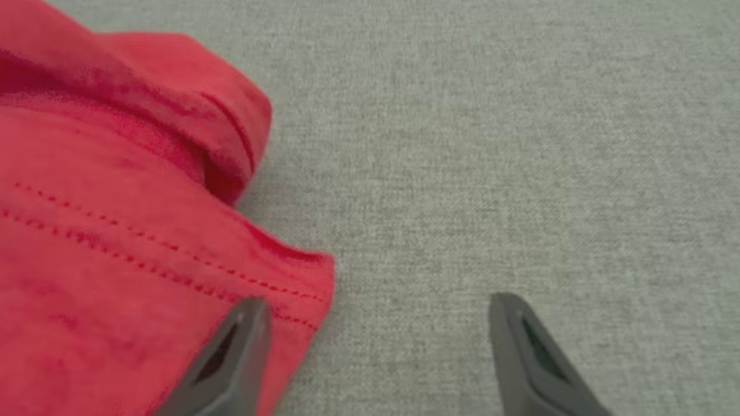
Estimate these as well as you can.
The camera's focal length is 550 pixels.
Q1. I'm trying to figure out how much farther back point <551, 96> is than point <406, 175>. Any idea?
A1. Point <551, 96> is farther by 2.4 cm.

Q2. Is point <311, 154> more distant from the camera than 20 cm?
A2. No

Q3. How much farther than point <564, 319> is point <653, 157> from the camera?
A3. It's 3.4 cm deeper.

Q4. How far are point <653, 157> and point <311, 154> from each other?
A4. About 9.2 cm, straight-line.

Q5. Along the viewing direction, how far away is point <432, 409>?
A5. It's about 10.2 cm away.

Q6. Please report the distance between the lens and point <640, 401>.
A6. Its depth is about 10.4 cm.

